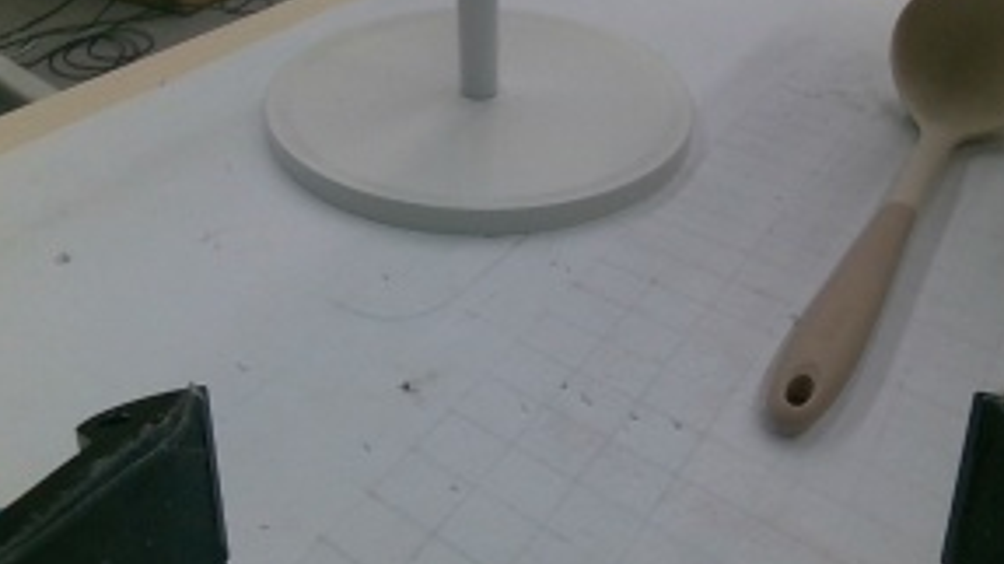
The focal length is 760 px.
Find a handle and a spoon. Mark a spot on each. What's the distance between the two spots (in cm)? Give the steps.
Handle: pixel (813, 366), depth ≈ 24.5 cm
Spoon: pixel (995, 40), depth ≈ 37.8 cm
Gap across the image ≈ 22.1 cm
Depth gap = 37.8 − 24.5 = 13.3 cm
Total distance = √(gap across the image² + depth gap²) = √(22.1² + 13.3²) = 25.8 cm
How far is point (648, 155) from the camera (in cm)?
34.1
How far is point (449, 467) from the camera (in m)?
0.231
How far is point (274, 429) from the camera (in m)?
0.240
